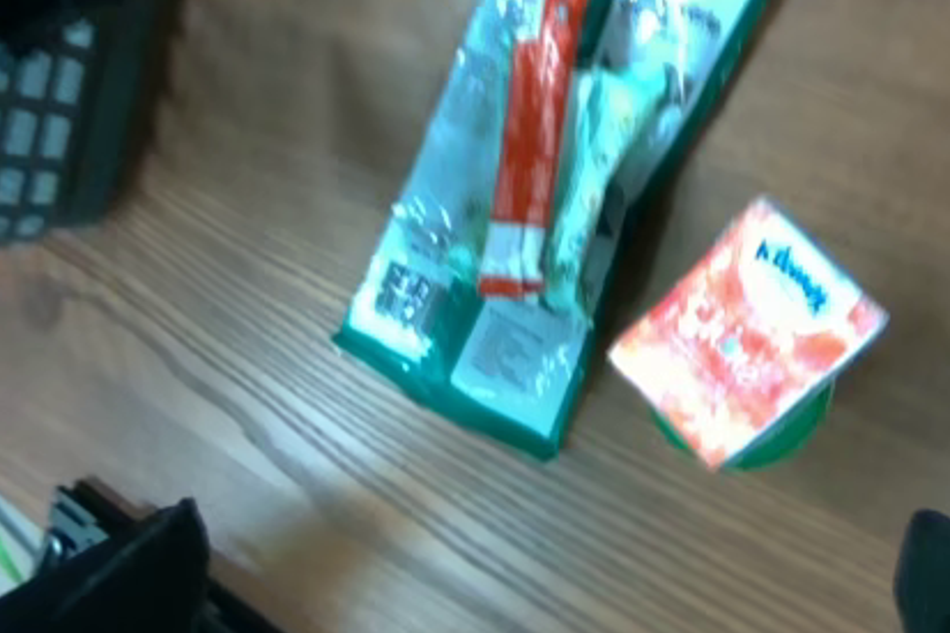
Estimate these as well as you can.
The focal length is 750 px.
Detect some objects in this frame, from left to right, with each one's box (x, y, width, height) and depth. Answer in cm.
1. mint green wrapped packet: [543, 64, 124, 256]; 33.3 cm
2. green round container: [653, 382, 182, 90]; 25.5 cm

